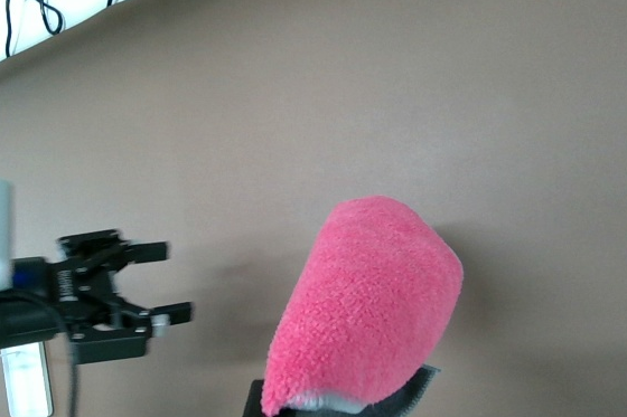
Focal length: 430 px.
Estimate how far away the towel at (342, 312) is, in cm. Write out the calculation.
True size ≈ 6.1 cm
Edge pixels: (294, 291), (431, 351)
Size in the image = √((431 - 294)² + (351 - 291)²) = 150 px
Depth = focal length · true size / size in the image = 430 · 6.1 / 150 = 17.5 cm
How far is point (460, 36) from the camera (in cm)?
48.1
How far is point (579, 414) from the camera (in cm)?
44.8
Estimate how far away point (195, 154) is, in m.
0.628
